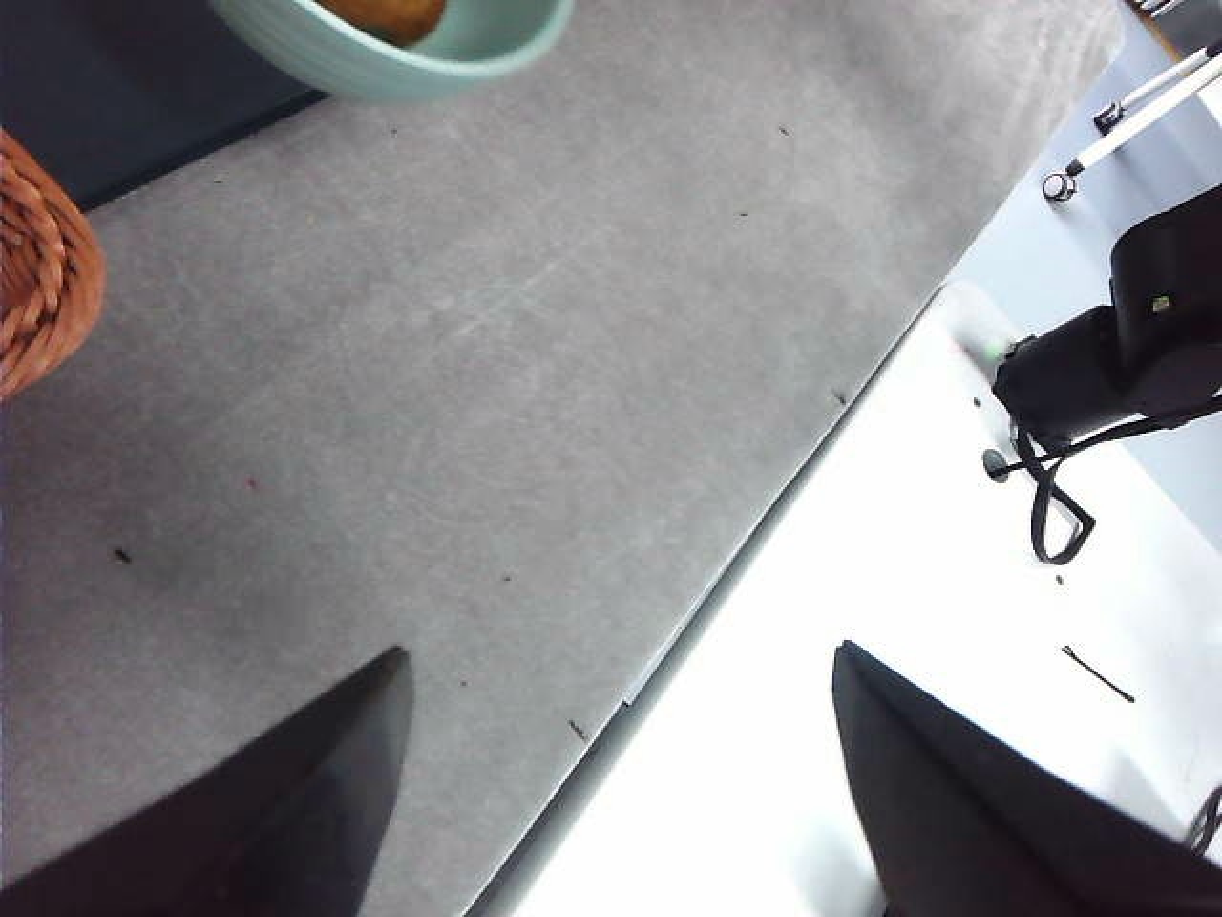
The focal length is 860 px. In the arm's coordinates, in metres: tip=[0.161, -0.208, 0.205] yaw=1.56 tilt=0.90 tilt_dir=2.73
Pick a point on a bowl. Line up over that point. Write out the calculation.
Bowl: pixel (516, 42)
Spot straight below the gripper: (373, 788)
Offset right in the picture ≈ 0.000 m
Offset up in the picture ≈ 0.218 m
Picture right, in the arm's axes = (cos(yaw), sin(yaw)) = (cos(1.56), sin(1.56)) = (0.011, 1.000)
Picture up, in the arm's axes = (-sin(yaw), cos(yaw)) = (-1.000, 0.011)
Move = offset right * picture right + offset up * picture up = 0.000 * (0.011, 1.000) + 0.218 * (-1.000, 0.011) = (-0.218, 0.002) m
Target = tip + move = (0.161, -0.208) + (-0.218, 0.002) = (-0.057, -0.206) m
Length of the move = sqrt((-0.218)^2 + 0.002^2) = 0.218 m
Already lined up (within 0.02 m)? 0.218 >= 0.02, so no
